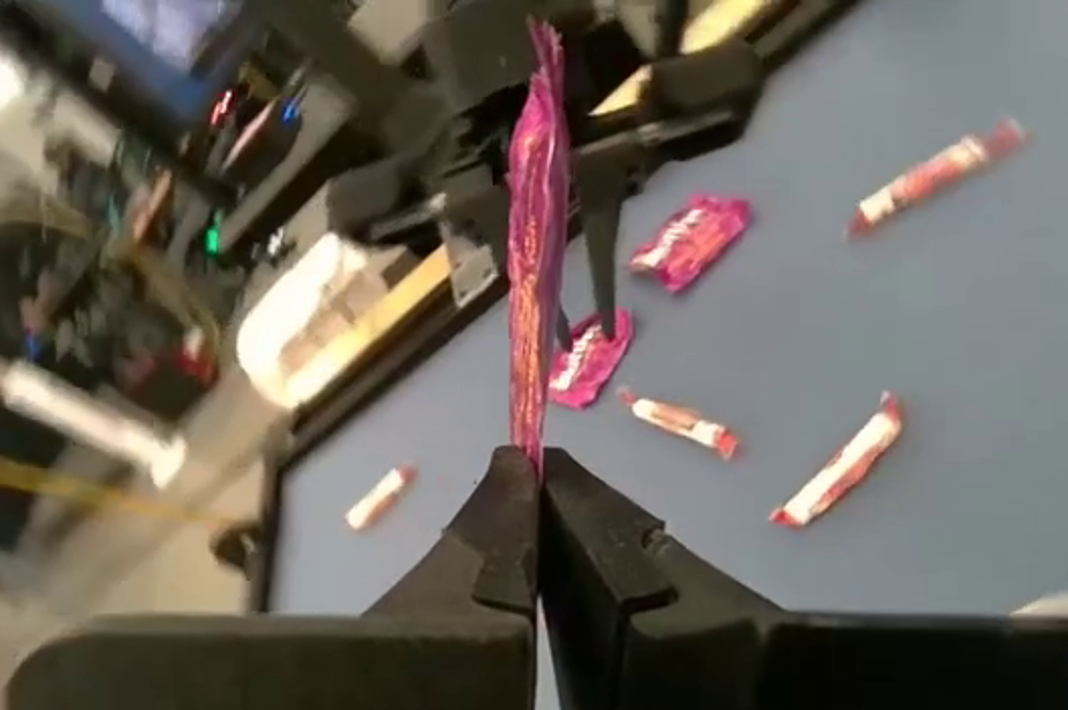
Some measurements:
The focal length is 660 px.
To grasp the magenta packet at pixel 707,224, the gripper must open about 8 cm.
